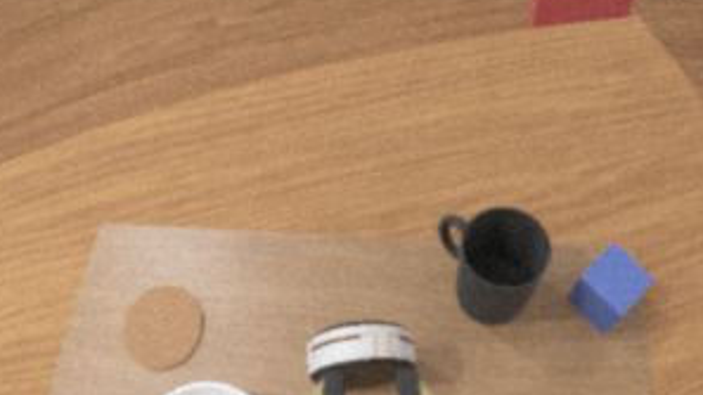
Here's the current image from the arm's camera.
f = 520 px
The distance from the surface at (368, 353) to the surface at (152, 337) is 23.6 cm.
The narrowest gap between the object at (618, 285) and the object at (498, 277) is 3.5 cm.
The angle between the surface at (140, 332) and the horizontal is 0 deg.
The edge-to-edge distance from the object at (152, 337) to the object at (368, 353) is 12.2 cm.
